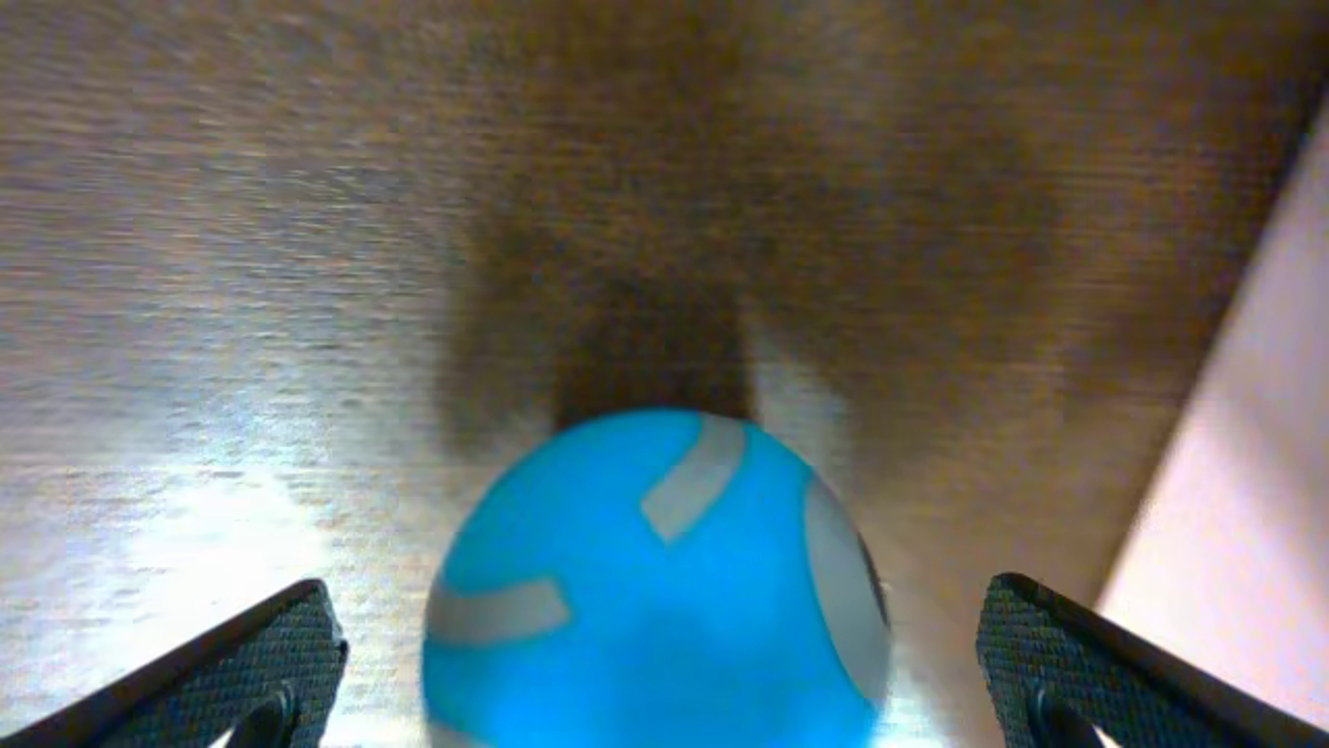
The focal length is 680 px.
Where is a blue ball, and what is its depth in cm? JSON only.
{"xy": [657, 613], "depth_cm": 6.5}
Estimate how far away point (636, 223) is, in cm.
9.6
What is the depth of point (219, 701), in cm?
7.1
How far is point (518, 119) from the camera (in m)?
0.089
